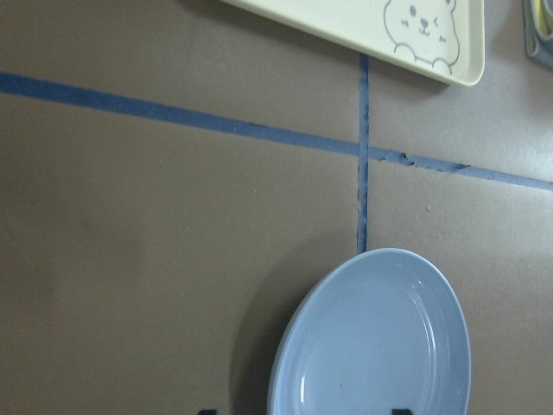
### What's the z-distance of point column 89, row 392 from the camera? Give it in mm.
~208 mm

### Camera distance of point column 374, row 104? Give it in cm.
~32.8 cm

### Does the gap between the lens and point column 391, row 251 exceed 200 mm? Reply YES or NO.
YES

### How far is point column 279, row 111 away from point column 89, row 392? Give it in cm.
~20.3 cm

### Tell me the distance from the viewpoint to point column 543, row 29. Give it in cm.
~46.4 cm

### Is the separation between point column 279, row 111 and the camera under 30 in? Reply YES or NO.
YES

